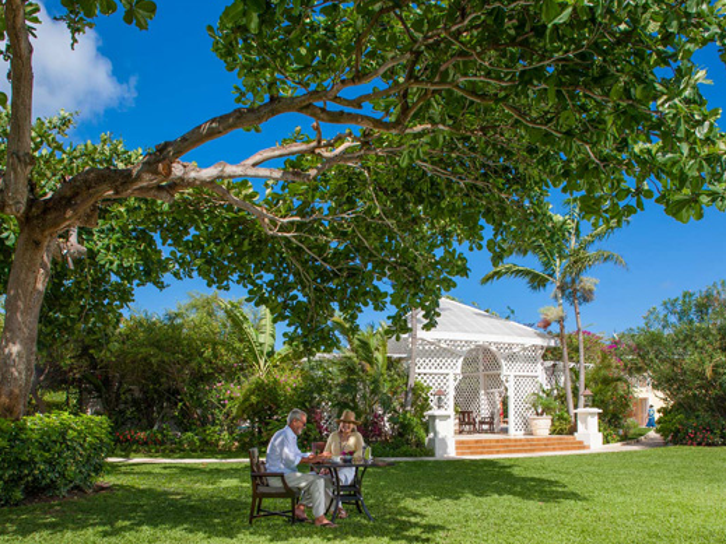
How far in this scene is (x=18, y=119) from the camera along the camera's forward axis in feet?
22.7

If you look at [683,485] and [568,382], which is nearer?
[683,485]

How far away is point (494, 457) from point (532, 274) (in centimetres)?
911

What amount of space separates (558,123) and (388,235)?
15.1ft

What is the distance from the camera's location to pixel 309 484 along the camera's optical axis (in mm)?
7737

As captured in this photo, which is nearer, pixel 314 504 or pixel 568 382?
pixel 314 504

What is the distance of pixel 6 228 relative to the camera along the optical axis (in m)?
9.76

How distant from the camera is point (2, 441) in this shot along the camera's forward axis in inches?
330

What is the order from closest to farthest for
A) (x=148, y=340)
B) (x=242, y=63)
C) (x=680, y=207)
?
(x=680, y=207), (x=242, y=63), (x=148, y=340)

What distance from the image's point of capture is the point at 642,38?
4.57m

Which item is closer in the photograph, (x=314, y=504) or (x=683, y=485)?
(x=314, y=504)

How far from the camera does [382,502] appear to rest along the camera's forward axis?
932 cm

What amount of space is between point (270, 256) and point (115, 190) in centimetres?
352

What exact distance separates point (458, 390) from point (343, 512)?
19063 mm

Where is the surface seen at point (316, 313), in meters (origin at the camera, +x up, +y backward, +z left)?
(-0.69, -10.09, 0.76)

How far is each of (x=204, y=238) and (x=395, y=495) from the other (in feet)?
17.2

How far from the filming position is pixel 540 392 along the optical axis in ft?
78.9

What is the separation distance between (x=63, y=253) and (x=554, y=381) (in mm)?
20991

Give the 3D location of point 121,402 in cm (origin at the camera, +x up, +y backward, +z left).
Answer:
(-421, -1987, 785)

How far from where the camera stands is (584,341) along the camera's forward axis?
26773 millimetres

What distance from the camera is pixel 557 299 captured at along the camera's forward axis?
24.0m

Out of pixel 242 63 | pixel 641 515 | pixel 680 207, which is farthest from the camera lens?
pixel 641 515

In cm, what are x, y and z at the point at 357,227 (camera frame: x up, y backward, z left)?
(69, -947, 9)
